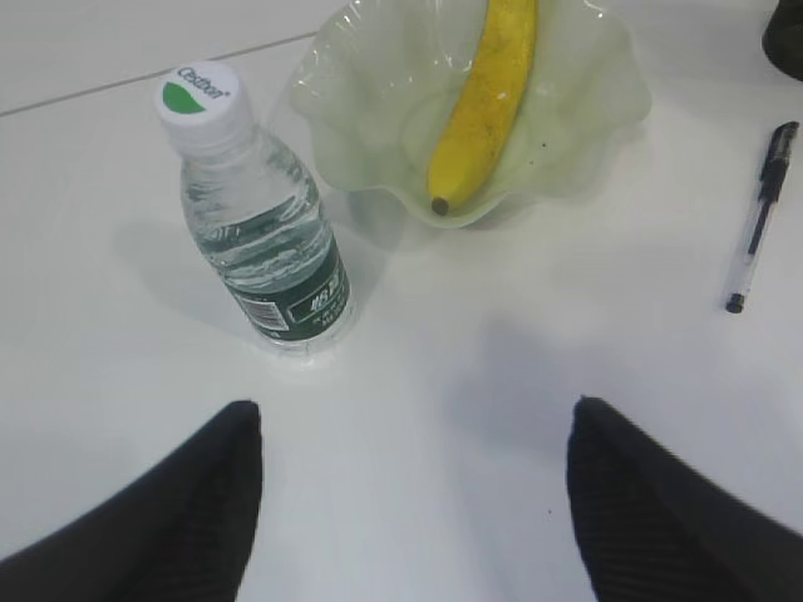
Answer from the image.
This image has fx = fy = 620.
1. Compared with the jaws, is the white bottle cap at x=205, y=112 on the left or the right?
Left, as far as I can tell.
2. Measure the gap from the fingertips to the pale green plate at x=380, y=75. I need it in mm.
That's about 364 millimetres.
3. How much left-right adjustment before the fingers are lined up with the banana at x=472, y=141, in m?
0.04 metres right, approximately.
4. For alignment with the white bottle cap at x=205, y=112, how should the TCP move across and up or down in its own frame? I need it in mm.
Go 70 millimetres left and 51 millimetres up.
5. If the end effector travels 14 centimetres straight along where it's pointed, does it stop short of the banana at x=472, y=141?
yes
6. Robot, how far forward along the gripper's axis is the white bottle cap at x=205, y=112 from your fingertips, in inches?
Estimated 4 inches.
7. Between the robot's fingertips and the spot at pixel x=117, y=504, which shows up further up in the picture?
In the picture, the robot's fingertips appear further up.
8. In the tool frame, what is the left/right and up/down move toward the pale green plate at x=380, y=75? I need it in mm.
It's 20 millimetres left and 51 millimetres up in the gripper's frame.
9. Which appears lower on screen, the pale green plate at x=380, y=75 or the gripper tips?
The gripper tips are lower in the frame.
